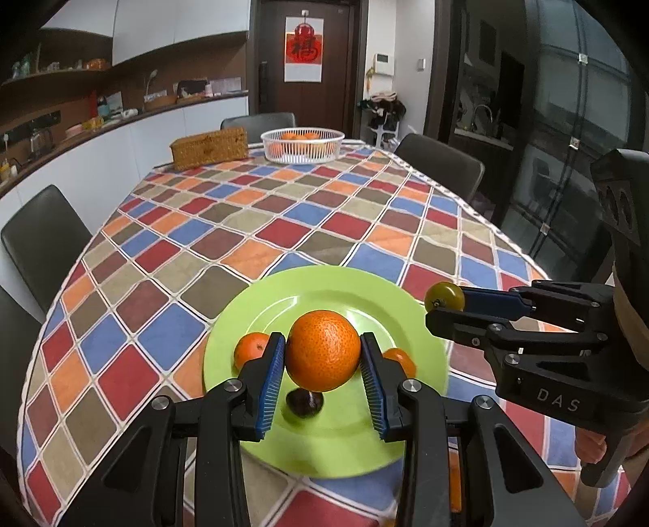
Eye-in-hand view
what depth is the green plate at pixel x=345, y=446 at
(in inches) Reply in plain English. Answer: 5.9 inches or so.
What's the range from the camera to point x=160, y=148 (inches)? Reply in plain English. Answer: About 52.6 inches from the camera.
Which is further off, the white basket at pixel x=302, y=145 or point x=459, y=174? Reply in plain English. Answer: The white basket at pixel x=302, y=145 is the more distant one.
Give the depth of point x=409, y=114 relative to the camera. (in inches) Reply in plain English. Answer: 64.4 inches, roughly.
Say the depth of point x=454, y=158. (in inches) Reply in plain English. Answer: Maybe 22.3 inches.
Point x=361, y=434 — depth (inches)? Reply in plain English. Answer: Around 6.3 inches.
